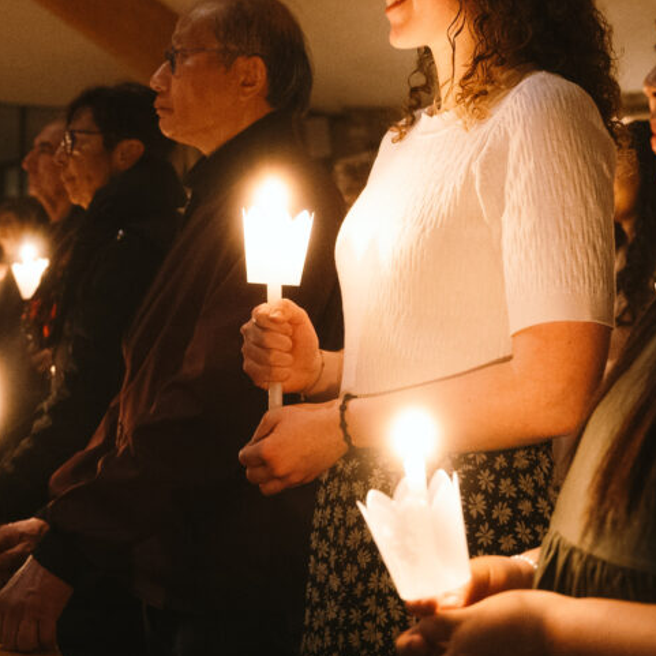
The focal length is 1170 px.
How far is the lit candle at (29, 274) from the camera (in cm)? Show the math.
Edge pixels: (39, 244), (19, 295)
Physical size ≈ 14.7 cm
Apparent size = √((39 − 19)² + (295 − 244)²) = 55 px
Depth = focal length × physical size / apparent size = 1170 × 14.7 / 55 = 312.7 cm
